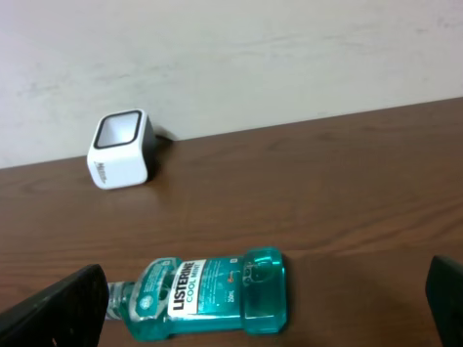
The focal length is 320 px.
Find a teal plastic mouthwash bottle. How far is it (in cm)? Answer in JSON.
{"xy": [218, 293], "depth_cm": 25.1}
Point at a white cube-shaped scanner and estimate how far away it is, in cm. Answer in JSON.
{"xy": [120, 155], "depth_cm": 46.7}
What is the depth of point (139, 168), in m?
0.478
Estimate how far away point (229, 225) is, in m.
0.380
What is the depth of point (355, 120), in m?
0.565
